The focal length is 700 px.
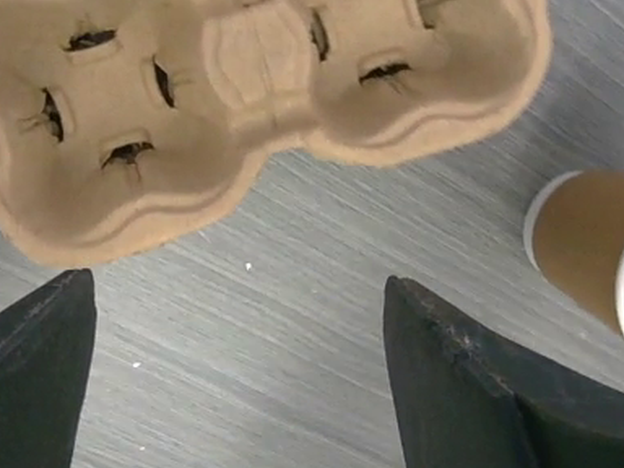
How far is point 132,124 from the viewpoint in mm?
273

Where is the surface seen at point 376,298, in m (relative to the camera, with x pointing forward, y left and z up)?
(0.366, -0.032, -0.033)

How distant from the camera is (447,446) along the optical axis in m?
0.11

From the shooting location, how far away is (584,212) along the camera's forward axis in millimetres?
332

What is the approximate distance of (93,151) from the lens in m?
0.27

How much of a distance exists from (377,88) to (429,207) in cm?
9.7

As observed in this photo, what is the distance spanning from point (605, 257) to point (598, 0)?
5.43 inches

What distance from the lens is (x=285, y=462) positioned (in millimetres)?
376

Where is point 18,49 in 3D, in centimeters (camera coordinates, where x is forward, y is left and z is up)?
(23.9, 10.5, 6.6)

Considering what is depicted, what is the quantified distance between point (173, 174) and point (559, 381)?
0.19m

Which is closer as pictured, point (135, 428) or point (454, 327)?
point (454, 327)

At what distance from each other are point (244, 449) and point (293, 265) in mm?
101

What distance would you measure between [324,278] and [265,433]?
0.288 feet

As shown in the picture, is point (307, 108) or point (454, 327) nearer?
point (454, 327)

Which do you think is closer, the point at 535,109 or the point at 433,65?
the point at 433,65

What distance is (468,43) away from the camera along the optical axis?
28.2 cm

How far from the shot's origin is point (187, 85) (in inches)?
10.15

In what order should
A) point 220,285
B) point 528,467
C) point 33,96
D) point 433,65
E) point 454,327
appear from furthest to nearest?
point 220,285 → point 433,65 → point 33,96 → point 454,327 → point 528,467

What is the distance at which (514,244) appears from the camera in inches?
14.98

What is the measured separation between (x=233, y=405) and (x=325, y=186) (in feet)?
0.40

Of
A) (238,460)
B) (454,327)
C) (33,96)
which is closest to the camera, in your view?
(454,327)

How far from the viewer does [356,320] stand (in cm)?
36.6

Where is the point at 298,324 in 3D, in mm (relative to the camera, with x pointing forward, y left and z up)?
(358, 8, -45)
